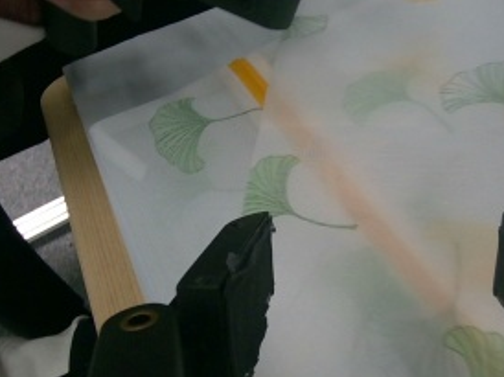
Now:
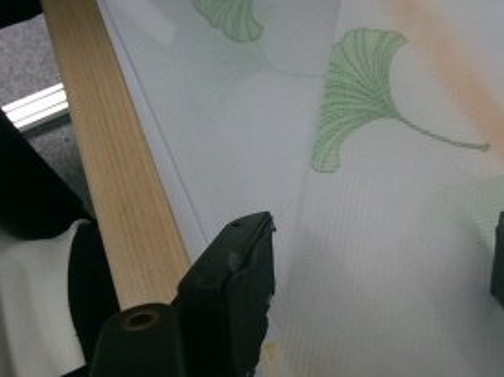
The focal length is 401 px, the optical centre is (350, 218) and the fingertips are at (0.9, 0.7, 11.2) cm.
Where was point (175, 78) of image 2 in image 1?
[145, 202]
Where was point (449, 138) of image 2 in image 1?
[329, 223]
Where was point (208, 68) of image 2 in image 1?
[168, 194]
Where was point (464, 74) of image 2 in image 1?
[340, 178]
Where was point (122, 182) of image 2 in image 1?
[110, 281]
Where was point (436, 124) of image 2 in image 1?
[320, 214]
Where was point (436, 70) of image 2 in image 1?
[320, 178]
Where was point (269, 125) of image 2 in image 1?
[208, 230]
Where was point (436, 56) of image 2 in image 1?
[320, 168]
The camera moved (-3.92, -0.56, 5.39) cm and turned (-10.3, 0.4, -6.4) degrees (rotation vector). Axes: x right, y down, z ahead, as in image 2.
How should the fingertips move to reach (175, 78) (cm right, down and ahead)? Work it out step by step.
Match in image 1: (145, 202)
Lens distortion: small
Corrected for the turn = (145, 202) rotated by (10.3, -0.4, 6.4) degrees = (143, 104)
Disparity in x = 143 - 175 = -32 px
Pixels from centre = 143 - 350 = -207 px
Depth = (focal length * move right - pixels from centre * move ahead) / disparity = (401 * (-3.92) - (-207) * 5.39) / (-32) = (-1571.92 - (-1115.73)) / (-32) = -456.19 / (-32) = 14.3 cm
Right of the camera = (x - centre x) * depth / focal length = (175 - 350) * 14.3 / 401 = -6.2 cm
Down from the camera = (y - centre y) * depth / focal length = (78 - 218) * 14.3 / 401 = -5.0 cm
Offset = (right, down, depth) - fingertips = (-6.2, -5.0, 14.3) - (0.9, 0.7, 11.2) = (-7.1, -5.7, 3.1) cm
Between the fingers? no
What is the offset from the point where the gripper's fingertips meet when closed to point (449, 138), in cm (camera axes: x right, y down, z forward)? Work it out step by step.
Match in image 1: (329, 223)
Lens distortion: small
Corrected for the turn = (329, 223) rotated by (10.3, -0.4, 6.4) degrees = (330, 148)
Disparity in x = 330 - 449 = -119 px
Pixels from centre = 330 - 350 = -20 px
Depth = (focal length * move right - pixels from centre * move ahead) / disparity = (401 * (-3.92) - (-20) * 5.39) / (-119) = (-1571.92 - (-107.8)) / (-119) = -1464.12 / (-119) = 12.3 cm
Right of the camera = (x - centre x) * depth / focal length = (449 - 350) * 12.3 / 401 = 3.0 cm
Down from the camera = (y - centre y) * depth / focal length = (138 - 218) * 12.3 / 401 = -2.5 cm
Offset = (right, down, depth) - fingertips = (3.0, -2.5, 12.3) - (0.9, 0.7, 11.2) = (2.1, -3.2, 1.1) cm
Between the fingers? no
